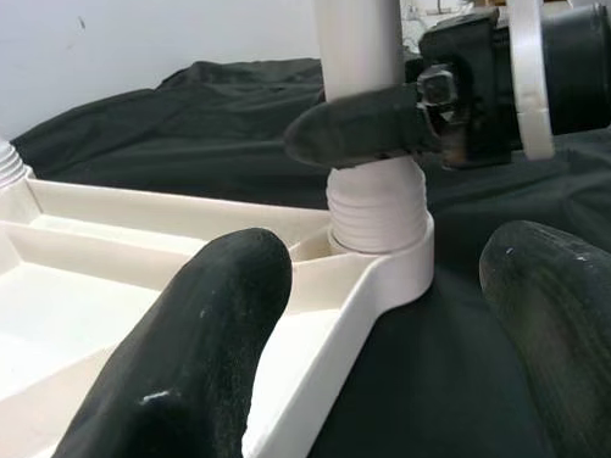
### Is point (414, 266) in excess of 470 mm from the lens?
No.

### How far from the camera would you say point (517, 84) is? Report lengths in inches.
About 6.3 in.

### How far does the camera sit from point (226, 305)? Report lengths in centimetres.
About 7.2 cm.

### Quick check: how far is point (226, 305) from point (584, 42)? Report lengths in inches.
About 6.1 in.

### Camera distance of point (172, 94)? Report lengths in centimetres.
About 63.7 cm.

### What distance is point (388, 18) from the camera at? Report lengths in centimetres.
About 20.4 cm.

